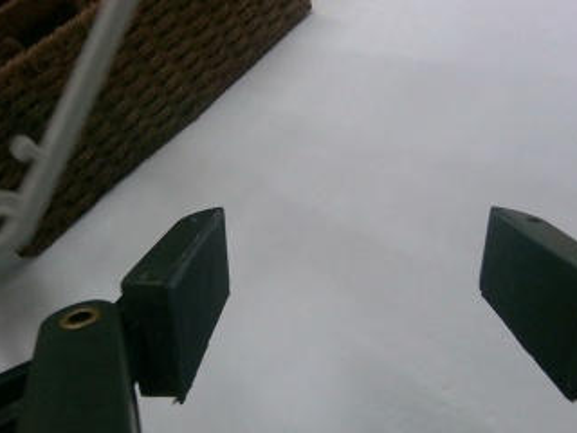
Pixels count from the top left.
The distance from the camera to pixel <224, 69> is 380 mm.
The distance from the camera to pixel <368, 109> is 300 mm.
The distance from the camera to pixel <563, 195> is 202 mm.
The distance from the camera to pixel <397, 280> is 212 mm.
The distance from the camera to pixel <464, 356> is 178 mm.
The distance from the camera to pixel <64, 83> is 308 mm.
